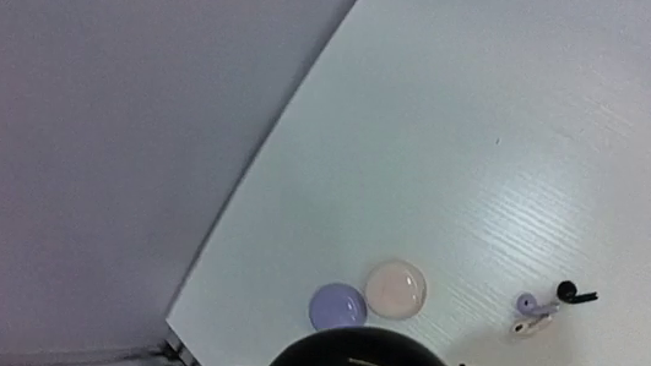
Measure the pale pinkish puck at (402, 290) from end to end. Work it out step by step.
Actual size ≈ 4.9 cm
Edges: (365, 290), (426, 290)
Size in pixels = 426 − 365 = 61 px
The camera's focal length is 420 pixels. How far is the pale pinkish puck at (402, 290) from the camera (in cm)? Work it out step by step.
Distance from the camera = focal length × actual size ÷ size in pixels = 420 × 4.9 ÷ 61 = 33.7 cm
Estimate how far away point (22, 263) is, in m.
0.261
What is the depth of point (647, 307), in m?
0.252
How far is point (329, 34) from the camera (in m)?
0.430
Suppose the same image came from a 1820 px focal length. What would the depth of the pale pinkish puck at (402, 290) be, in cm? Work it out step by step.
Distance from the camera = focal length × actual size ÷ size in pixels = 1820 × 4.9 ÷ 61 = 146.2 cm
